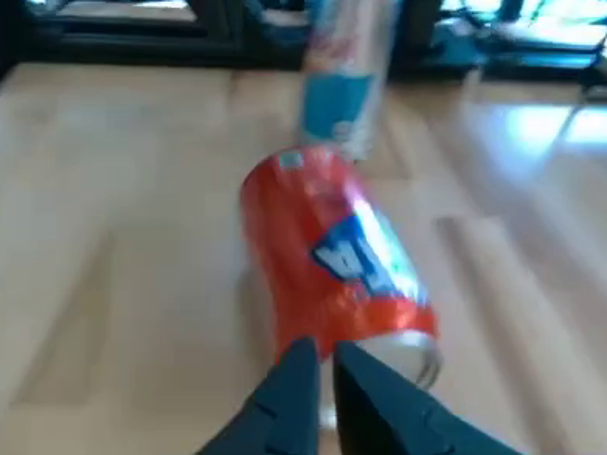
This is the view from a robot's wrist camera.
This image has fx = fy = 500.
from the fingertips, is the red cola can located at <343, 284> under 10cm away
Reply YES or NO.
YES

